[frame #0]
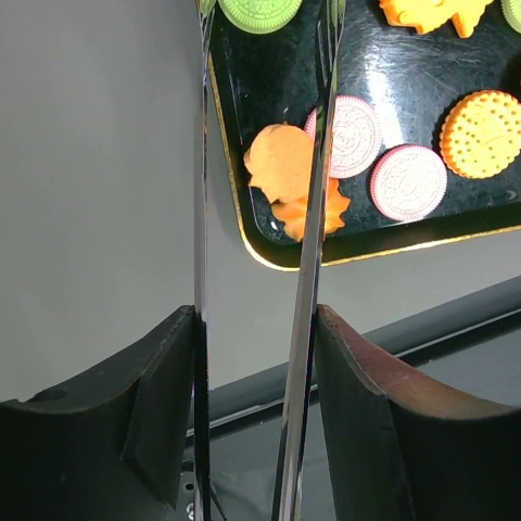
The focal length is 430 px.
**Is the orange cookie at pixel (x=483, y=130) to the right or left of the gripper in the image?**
Right.

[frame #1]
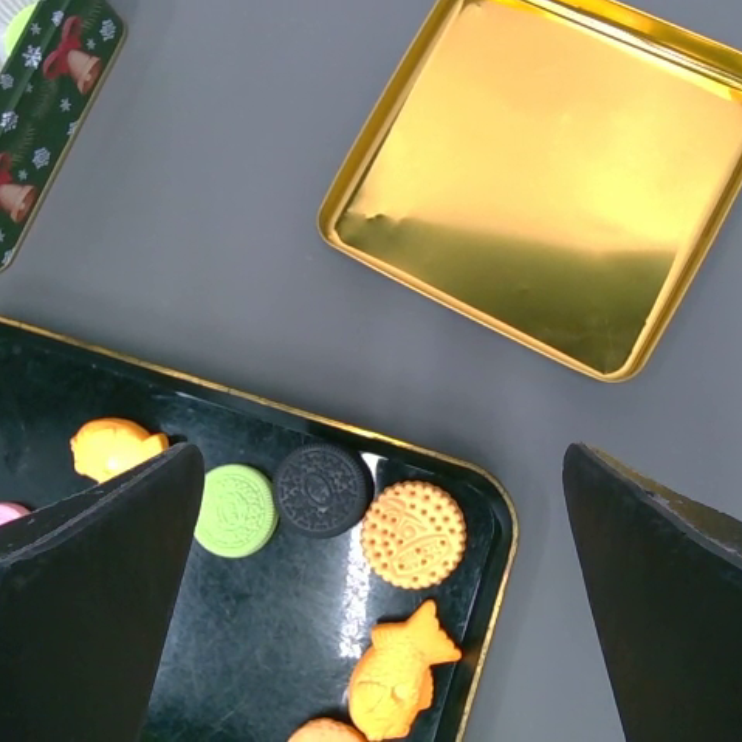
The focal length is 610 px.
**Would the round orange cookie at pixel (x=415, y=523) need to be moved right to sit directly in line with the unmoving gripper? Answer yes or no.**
No.

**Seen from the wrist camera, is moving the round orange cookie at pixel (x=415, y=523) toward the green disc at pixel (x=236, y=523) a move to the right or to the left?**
Left.

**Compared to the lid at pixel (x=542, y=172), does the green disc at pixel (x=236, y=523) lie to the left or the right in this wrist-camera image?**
Left.

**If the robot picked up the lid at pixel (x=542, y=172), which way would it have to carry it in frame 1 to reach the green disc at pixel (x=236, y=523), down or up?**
Down.

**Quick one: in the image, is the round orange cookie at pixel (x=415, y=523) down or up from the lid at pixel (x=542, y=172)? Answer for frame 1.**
Down.

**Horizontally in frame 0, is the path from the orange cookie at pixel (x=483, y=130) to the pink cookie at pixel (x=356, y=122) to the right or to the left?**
Left.

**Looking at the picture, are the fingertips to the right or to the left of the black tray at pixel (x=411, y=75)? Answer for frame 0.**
Left.

